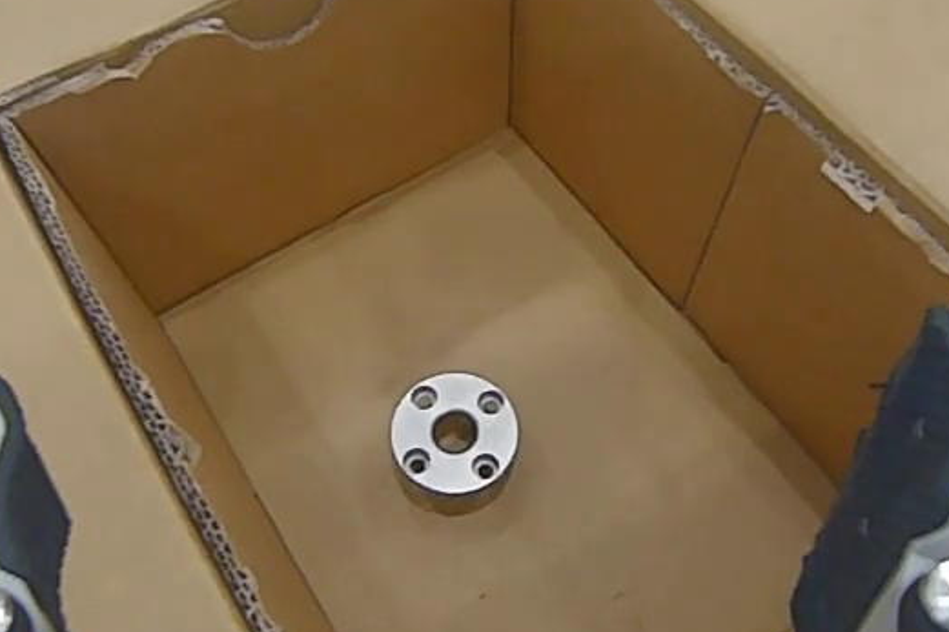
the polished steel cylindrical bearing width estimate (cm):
5.5
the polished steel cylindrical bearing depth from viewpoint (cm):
38.8
